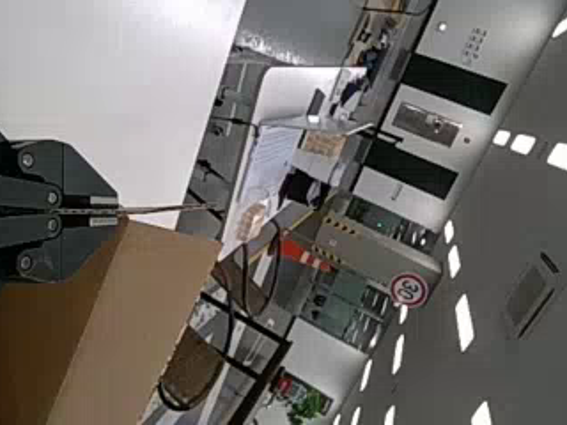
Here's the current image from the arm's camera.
How far away from the viewer does the point at x=257, y=218 sit? No need to be exact. Don't use digits.
One hundred twenty-three centimetres.
From where this photo was taken, how far away is the point at x=507, y=388? No need to be exact. Don't use digits.
Three hundred thirty-six centimetres.
Does the camera see the point at x=181, y=370 at a greater distance than the point at x=520, y=147?
No.
From where this photo was taken, how far away is the point at x=351, y=378? No need to be exact. Don't use digits.
Nine hundred sixty-eight centimetres.
